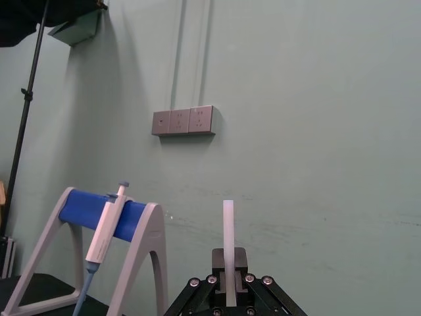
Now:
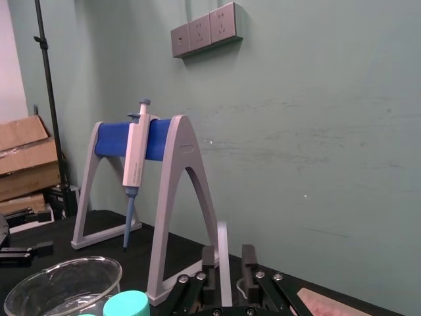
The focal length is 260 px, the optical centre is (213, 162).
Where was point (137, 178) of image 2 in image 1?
[102, 254]
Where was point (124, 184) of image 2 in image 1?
[88, 259]
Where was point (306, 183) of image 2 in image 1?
[254, 272]
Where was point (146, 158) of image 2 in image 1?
[114, 235]
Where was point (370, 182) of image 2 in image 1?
[308, 280]
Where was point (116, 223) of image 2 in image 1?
[58, 293]
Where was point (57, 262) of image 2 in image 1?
out of view
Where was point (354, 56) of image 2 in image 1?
[301, 170]
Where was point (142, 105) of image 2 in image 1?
[121, 187]
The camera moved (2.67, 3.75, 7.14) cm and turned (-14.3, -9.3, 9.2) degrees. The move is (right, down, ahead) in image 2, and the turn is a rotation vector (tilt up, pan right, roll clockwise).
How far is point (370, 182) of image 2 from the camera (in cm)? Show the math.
Same point in image 1: (308, 280)
Lens distortion: small
Corrected for the turn = (308, 280) rotated by (14.3, 9.3, -9.2) degrees = (363, 195)
Parallax in y = 195 - 182 = 13 px
Pixels from centre = 195 - 162 = 33 px
Depth = (focal length × move down - pixels from centre × move ahead) / parallax = (260 × 3.75 - 33 × 7.14) / 13 = (975 - 235.62) / 13 = 739.38 / 13 = 56.9 cm
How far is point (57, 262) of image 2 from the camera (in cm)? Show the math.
Same point in image 1: out of view, so can't triangulate
Estimated depth ≈ 51.7 cm
